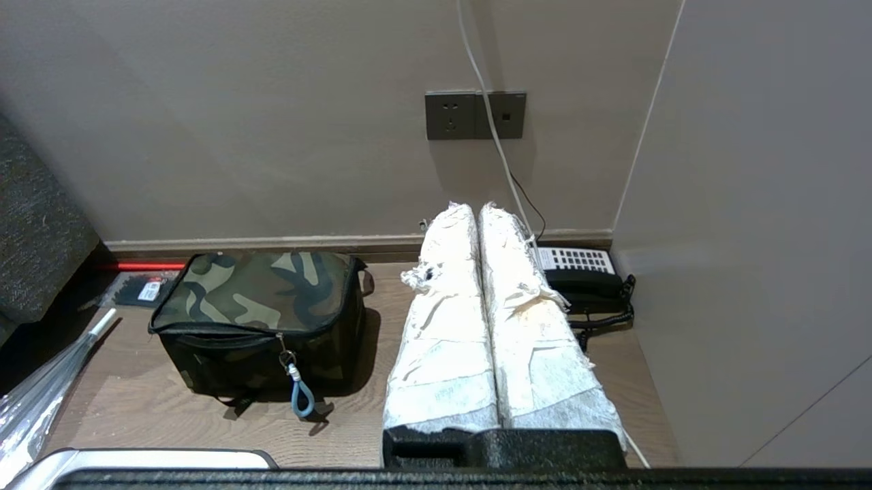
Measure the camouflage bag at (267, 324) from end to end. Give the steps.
Physical size ≈ 34.0 cm
Endpoints: (150, 323), (361, 326)
Apparent size = √((361 − 150)² + (326 − 323)²) = 211 px
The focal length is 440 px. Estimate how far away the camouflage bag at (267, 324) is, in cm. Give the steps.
Depth = focal length × physical size / apparent size = 440 × 34.0 / 211 = 70.9 cm
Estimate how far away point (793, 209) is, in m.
0.460
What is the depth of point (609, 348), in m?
0.849
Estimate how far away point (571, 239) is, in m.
0.990
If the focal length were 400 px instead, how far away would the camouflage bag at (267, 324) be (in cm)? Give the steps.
Depth = focal length × physical size / apparent size = 400 × 34.0 / 211 = 64.5 cm
